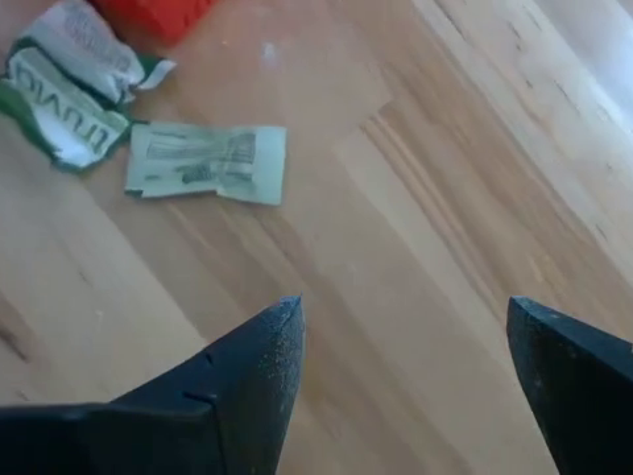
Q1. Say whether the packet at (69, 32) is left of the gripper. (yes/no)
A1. yes

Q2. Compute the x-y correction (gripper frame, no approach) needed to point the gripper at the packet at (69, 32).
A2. left by 5.2 inches, then up by 2.9 inches

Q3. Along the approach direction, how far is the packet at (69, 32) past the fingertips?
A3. around 3.7 inches

